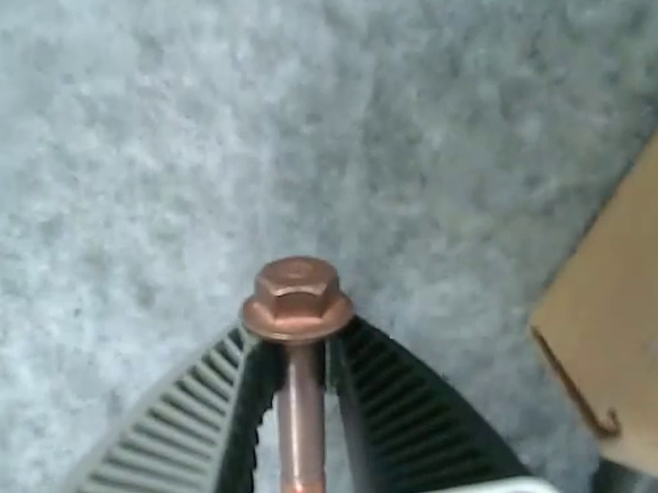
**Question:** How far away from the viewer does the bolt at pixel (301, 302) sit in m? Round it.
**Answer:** It's roughly 0.11 m from the lens.

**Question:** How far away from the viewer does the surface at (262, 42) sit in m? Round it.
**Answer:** It's roughly 0.12 m from the lens.

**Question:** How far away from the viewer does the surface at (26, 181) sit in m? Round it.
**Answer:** It's roughly 0.13 m from the lens.

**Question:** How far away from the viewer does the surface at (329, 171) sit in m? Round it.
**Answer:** It's roughly 0.14 m from the lens.

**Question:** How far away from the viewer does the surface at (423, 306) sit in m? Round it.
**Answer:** It's roughly 0.15 m from the lens.

